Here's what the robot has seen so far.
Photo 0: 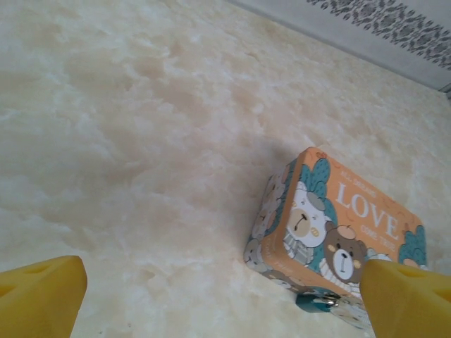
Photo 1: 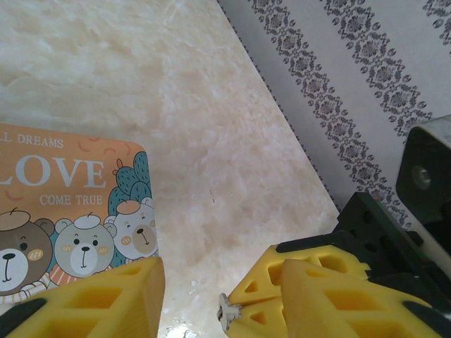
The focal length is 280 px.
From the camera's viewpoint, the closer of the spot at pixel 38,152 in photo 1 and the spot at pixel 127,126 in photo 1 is the spot at pixel 38,152 in photo 1.
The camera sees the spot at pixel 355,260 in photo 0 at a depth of 25.2 cm.
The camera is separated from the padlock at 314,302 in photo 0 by 27.1 cm.
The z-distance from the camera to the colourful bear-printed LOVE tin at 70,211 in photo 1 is 21.8 cm.
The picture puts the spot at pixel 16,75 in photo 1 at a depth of 29.9 cm.
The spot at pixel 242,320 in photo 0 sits 26.0 cm from the camera.
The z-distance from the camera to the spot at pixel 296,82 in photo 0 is 45.9 cm.
